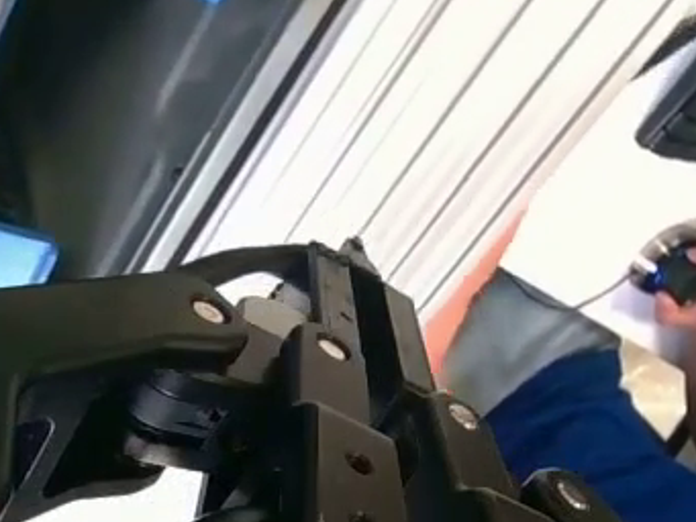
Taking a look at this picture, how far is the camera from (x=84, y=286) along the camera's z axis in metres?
0.104

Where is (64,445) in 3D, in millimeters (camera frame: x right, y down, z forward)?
(-35, 23, 97)

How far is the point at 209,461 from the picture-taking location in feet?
0.370

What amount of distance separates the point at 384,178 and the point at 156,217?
0.248 meters

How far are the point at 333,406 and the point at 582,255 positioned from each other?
622mm

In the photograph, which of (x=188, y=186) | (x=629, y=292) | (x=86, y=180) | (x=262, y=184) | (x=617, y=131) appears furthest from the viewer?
(x=629, y=292)

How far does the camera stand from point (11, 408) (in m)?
0.079

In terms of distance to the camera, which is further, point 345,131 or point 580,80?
point 580,80

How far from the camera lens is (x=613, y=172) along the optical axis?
638 millimetres

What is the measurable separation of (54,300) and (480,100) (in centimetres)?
34.1

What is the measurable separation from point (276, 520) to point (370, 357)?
0.058 m

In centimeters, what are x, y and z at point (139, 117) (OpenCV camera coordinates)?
(-5.2, -3.5, 20.3)

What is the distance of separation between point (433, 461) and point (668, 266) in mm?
659

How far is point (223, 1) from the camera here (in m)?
0.179

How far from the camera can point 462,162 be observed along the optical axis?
43.6 cm

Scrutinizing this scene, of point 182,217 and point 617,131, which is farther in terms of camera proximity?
point 617,131

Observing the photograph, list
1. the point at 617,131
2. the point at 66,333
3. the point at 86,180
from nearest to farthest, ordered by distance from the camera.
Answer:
the point at 66,333, the point at 86,180, the point at 617,131

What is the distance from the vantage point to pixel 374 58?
0.372m

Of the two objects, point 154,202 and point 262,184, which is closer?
point 154,202

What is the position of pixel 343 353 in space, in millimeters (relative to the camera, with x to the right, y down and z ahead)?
(-1, 14, 124)

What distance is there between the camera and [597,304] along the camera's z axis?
0.754 m

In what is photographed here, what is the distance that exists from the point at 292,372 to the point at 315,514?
32 mm

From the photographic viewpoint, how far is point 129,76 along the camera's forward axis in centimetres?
21.1
